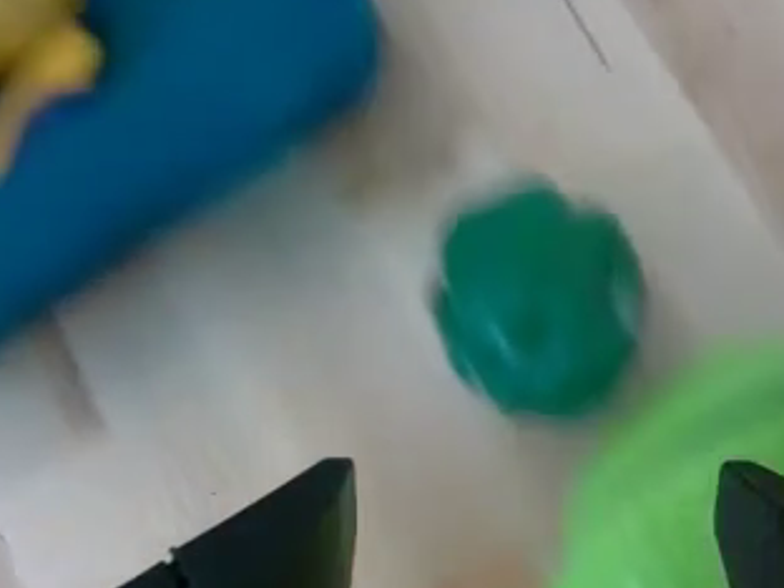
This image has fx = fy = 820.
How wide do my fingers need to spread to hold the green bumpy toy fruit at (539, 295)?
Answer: Around 4.7cm.
